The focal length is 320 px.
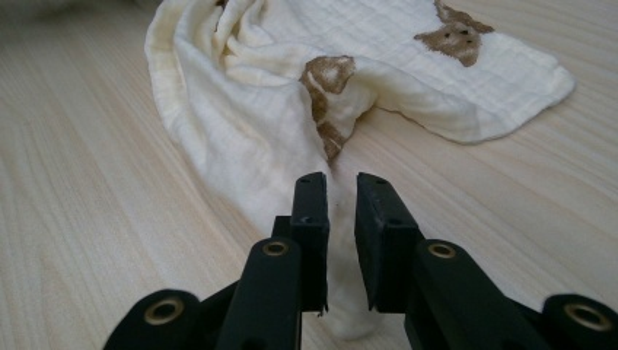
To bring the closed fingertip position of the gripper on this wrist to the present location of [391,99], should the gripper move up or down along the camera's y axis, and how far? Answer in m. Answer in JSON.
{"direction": "up", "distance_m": 0.044}

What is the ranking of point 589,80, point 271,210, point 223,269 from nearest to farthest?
point 271,210 < point 223,269 < point 589,80

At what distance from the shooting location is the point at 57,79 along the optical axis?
20.9 centimetres

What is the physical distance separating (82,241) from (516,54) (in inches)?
9.76

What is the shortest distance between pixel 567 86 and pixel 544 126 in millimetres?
30

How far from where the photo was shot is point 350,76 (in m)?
0.147

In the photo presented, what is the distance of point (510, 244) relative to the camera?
12.8 centimetres

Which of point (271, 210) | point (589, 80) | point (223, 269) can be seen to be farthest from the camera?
point (589, 80)

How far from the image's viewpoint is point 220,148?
13.1 centimetres

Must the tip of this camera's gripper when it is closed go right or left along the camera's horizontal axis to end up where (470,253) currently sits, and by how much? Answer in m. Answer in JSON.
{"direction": "right", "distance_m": 0.057}

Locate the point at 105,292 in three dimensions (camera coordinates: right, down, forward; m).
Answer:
(-0.086, 0.050, 0.134)

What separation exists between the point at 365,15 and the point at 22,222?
228mm

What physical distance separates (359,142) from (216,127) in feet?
0.229

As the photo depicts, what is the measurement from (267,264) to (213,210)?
93 mm

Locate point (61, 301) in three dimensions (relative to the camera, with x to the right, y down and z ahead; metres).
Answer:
(-0.105, 0.054, 0.134)

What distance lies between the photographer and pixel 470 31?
0.628 ft

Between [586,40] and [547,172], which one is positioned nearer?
[547,172]

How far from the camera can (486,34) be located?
0.191m

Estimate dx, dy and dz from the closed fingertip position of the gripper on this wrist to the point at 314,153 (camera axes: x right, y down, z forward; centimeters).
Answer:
(-0.7, -1.4, 0.4)

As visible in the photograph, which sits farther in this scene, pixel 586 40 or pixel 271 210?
pixel 586 40

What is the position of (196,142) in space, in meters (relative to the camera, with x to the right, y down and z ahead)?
(-0.057, -0.016, 0.160)

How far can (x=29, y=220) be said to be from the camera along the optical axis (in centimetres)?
15.6

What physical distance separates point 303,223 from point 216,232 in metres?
0.083

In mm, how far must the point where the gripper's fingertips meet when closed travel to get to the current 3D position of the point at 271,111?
38

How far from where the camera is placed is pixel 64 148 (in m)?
0.178

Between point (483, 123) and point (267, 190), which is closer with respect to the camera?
point (267, 190)

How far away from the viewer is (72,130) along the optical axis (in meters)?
0.184
